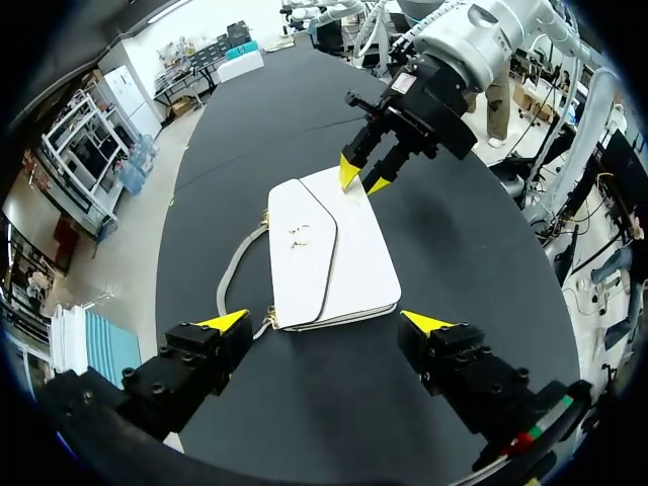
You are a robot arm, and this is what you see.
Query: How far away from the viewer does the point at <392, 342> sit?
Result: Around 0.225 m.
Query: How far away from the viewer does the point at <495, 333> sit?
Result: Around 0.195 m.
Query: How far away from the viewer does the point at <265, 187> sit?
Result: Around 0.382 m.
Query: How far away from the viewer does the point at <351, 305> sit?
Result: Around 0.201 m.
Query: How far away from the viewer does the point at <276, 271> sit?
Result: Around 0.235 m.
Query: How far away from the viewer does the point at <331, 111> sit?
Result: Around 0.486 m.
